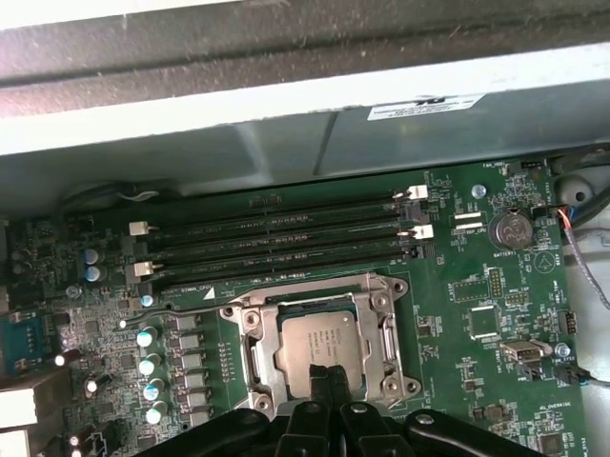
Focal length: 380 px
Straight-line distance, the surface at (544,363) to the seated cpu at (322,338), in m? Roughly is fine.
~0.13 m.
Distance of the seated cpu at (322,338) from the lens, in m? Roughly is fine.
~0.20 m.
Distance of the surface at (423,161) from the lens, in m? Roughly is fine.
~0.20 m.
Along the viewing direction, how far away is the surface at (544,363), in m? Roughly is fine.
~0.21 m.
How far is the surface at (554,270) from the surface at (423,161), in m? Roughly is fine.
~0.10 m.
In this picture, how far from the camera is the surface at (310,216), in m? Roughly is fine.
~0.21 m.
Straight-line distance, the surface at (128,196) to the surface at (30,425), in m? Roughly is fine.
~0.12 m.
